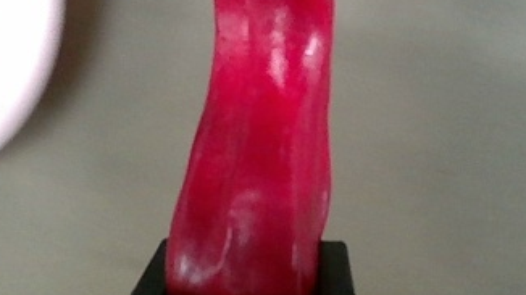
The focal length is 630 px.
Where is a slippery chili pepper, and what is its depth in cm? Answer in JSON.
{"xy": [250, 213], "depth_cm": 12.5}
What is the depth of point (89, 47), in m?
0.274
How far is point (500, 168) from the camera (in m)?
0.279
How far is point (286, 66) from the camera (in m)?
0.129
